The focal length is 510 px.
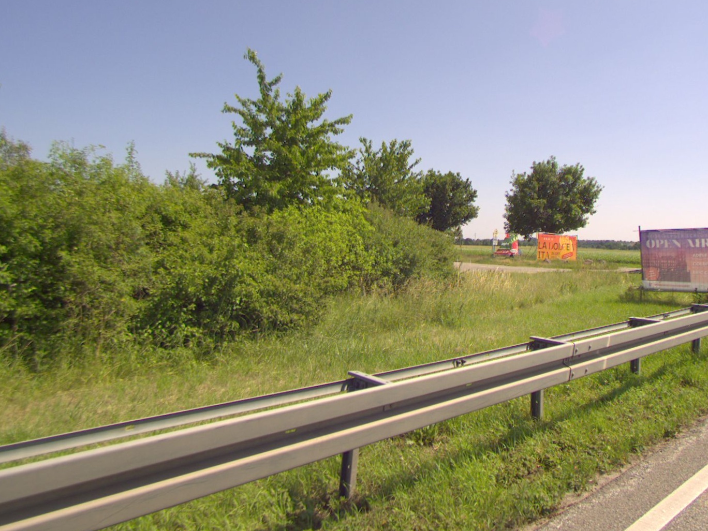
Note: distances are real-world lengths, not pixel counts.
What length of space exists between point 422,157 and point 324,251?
40.8ft

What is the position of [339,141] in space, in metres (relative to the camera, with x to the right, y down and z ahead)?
(-0.39, -3.26, 14.00)

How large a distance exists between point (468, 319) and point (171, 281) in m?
6.33

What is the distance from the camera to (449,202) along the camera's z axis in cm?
7486

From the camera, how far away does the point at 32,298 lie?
6664 mm

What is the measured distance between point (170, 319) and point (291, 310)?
6.94ft

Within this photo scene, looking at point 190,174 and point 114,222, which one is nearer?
point 114,222

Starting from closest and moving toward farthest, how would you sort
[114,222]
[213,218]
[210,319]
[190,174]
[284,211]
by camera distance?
[114,222] → [210,319] → [213,218] → [284,211] → [190,174]

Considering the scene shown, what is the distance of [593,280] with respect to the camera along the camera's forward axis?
19948mm

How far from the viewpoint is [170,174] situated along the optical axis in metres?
12.9

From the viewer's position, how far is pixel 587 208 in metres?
55.0

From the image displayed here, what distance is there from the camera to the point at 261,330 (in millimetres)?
8115

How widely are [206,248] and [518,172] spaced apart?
188 ft

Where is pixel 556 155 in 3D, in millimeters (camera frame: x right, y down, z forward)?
(22865, -11914, 56434)

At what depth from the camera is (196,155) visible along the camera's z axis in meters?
13.6

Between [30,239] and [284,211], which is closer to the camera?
[30,239]

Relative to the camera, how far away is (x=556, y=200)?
5479 centimetres

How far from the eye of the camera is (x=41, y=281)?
287 inches

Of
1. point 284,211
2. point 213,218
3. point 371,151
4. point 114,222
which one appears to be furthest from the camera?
point 371,151

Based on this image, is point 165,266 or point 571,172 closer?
point 165,266

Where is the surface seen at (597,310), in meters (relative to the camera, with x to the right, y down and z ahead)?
(5.97, 1.06, 12.30)

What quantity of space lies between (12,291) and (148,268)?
1.59m

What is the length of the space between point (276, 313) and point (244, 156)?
244 inches
